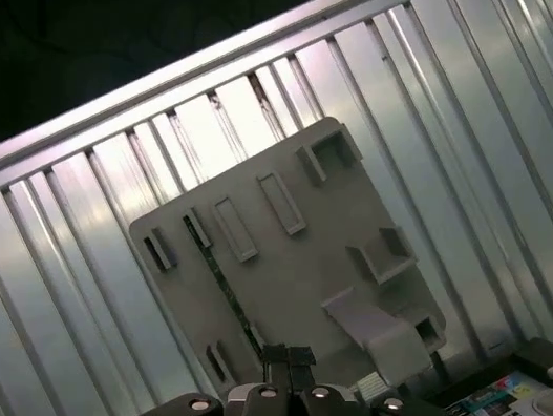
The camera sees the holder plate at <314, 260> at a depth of 36cm.
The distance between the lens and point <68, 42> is 111cm.
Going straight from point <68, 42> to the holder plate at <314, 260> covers 108cm.
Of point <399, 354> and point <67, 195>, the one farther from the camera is point <67, 195>.
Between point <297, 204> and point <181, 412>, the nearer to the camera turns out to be point <181, 412>.
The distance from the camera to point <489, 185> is 39cm.
